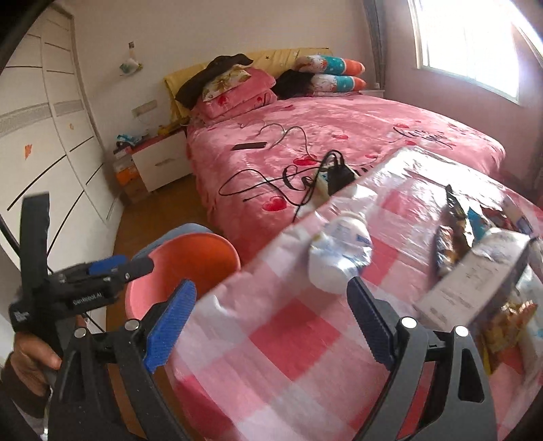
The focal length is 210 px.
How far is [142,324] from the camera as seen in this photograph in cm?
6.9

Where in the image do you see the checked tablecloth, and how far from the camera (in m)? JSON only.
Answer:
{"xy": [288, 332], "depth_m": 0.157}

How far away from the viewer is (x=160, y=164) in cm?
155.1

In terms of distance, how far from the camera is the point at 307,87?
1659 millimetres

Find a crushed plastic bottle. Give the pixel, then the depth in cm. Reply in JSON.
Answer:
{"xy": [339, 254], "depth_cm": 17.9}

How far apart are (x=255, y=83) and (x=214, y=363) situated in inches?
68.19

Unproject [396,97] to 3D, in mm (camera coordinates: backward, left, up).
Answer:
(-2068, -1654, 1716)

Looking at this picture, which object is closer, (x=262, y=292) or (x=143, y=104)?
(x=262, y=292)

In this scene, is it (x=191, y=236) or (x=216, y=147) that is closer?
(x=191, y=236)

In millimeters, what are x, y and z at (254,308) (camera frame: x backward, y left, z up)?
(-171, 16, -72)

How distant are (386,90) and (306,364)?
3.208 metres

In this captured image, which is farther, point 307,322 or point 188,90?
point 188,90

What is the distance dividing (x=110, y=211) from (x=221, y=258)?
62.65 inches

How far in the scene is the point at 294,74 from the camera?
5.576ft

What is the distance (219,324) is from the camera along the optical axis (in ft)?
0.516

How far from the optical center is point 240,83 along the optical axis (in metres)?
1.287

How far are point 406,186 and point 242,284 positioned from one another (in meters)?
0.283

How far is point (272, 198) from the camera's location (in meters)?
0.465

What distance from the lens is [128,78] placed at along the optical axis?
3.999 feet
